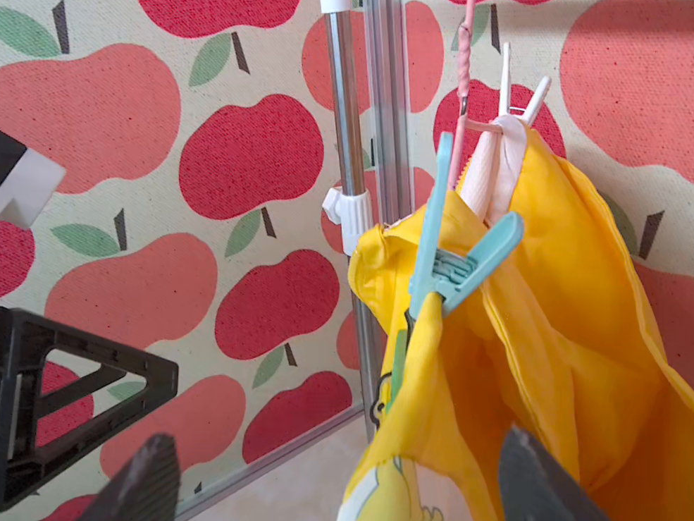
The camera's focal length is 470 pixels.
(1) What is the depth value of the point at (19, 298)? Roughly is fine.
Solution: roughly 19 inches
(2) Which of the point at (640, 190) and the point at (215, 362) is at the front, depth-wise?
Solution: the point at (640, 190)
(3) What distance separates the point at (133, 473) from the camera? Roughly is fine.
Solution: roughly 3 inches
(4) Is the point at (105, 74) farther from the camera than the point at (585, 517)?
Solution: yes
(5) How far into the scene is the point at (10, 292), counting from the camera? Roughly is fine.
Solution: roughly 19 inches
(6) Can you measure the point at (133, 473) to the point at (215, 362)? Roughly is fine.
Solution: roughly 22 inches
